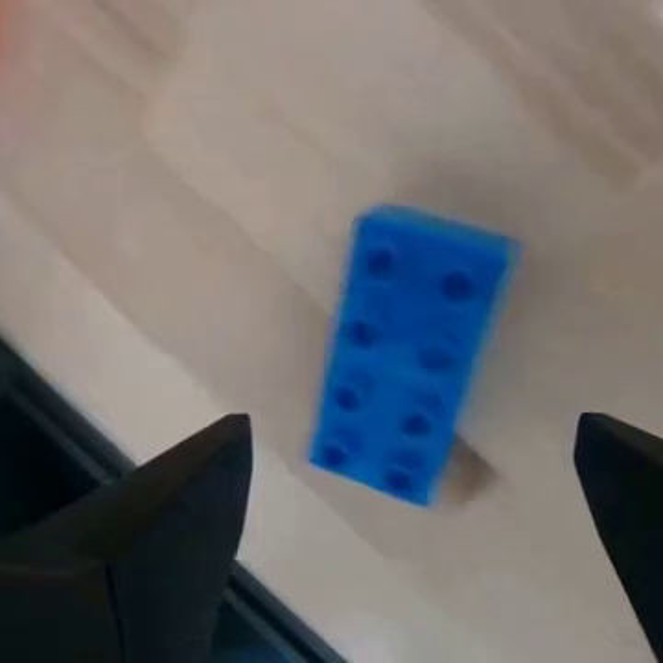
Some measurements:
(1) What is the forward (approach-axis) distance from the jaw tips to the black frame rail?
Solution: roughly 92 mm
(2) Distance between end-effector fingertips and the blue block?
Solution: roughly 23 mm
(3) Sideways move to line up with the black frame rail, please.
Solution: 130 mm to the left
